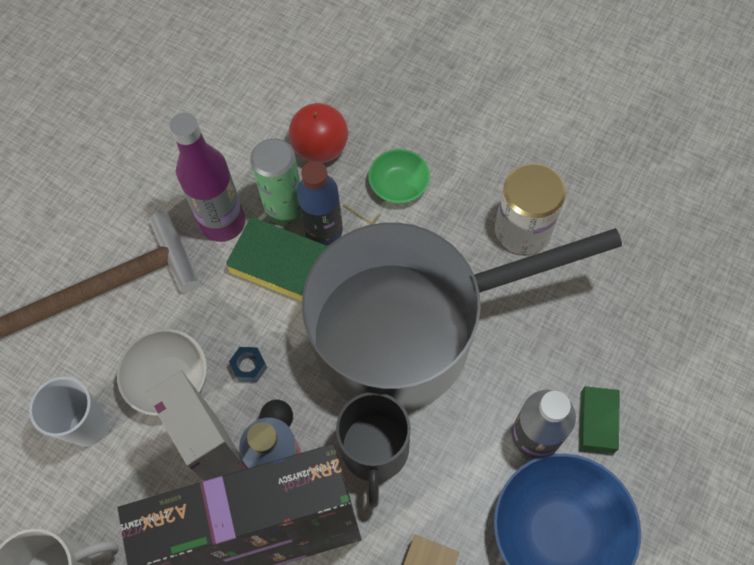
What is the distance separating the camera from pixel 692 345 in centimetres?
107.7

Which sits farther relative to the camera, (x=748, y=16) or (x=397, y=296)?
(x=748, y=16)

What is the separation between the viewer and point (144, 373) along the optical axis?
3.516ft

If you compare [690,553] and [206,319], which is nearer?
[690,553]

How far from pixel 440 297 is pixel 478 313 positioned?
0.133 meters

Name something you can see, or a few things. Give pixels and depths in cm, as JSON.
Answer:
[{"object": "hammer", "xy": [112, 278], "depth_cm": 110.1}, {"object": "sponge", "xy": [274, 257], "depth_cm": 110.3}]

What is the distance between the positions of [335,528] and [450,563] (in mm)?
165

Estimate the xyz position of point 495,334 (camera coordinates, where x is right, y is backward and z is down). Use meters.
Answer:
(0.146, -1.088, 0.065)

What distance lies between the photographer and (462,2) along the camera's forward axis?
4.223ft

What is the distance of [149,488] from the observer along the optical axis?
1.023 m

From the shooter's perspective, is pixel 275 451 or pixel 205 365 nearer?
pixel 275 451

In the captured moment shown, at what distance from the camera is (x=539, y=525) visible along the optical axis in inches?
39.14

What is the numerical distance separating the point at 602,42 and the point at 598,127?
0.143 meters

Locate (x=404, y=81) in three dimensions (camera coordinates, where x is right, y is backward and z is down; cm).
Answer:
(3.9, -123.6, -28.3)

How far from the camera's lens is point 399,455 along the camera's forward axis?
3.080ft

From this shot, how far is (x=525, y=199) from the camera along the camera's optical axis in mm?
1036

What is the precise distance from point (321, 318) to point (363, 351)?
6.8 cm

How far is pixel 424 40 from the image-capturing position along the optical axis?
1.262m
